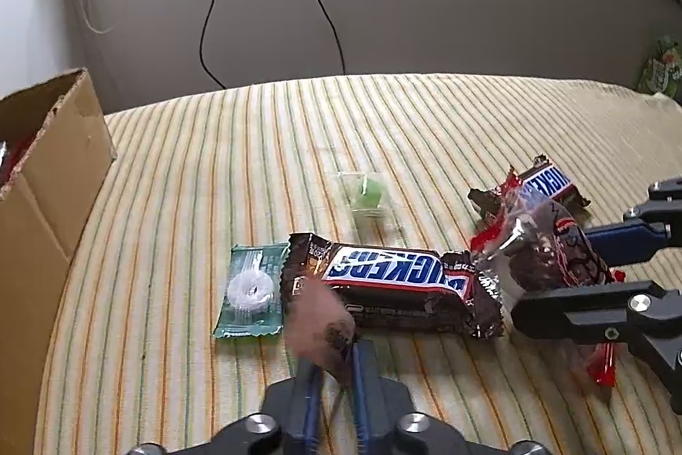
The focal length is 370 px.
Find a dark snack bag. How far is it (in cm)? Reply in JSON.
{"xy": [402, 288], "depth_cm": 12.4}
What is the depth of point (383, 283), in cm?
12.6
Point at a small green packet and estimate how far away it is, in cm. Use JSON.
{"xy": [251, 311], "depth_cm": 13.5}
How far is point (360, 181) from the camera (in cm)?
17.4
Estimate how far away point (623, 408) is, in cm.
10.6
